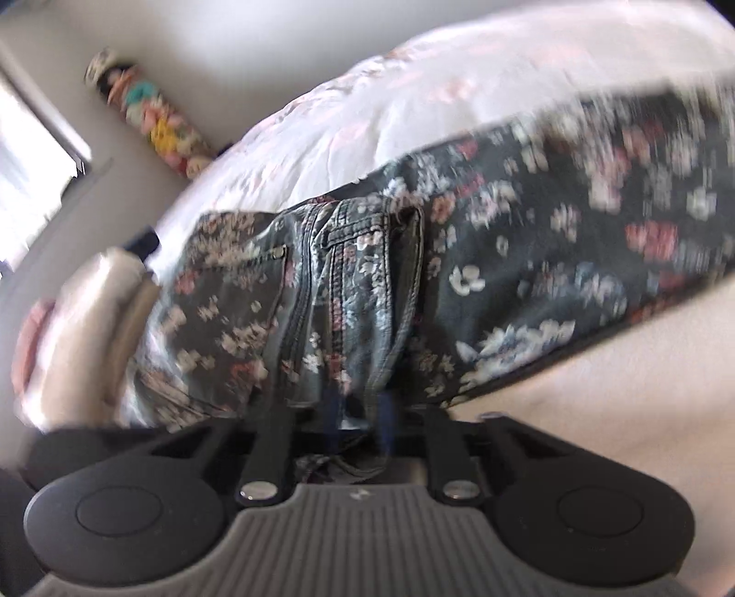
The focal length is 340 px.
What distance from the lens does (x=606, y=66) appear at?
0.715 feet

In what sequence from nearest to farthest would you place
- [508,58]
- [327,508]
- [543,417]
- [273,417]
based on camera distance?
[327,508] < [273,417] < [543,417] < [508,58]

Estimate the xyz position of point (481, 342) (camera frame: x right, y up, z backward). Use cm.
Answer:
(5.4, -1.5, -15.2)

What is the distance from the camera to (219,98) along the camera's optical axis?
1.51 meters

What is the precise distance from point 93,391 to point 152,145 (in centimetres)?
182.4

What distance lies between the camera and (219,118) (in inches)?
63.55

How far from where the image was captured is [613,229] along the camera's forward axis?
0.14 meters

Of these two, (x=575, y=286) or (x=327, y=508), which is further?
(x=575, y=286)

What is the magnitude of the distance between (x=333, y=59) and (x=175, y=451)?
1717 mm

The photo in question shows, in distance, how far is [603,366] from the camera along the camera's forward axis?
4.54 inches

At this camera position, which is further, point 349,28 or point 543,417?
point 349,28

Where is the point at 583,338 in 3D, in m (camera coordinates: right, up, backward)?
(0.093, -0.012, -0.126)

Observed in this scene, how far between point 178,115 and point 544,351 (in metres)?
2.12

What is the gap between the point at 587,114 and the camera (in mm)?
169

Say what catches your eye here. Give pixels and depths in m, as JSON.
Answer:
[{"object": "jeans", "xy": [483, 276], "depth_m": 0.164}, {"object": "colourful patterned roll", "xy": [152, 115], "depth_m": 1.408}]

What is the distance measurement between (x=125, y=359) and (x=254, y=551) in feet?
1.48

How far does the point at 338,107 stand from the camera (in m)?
0.55

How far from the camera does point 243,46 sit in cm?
125.4
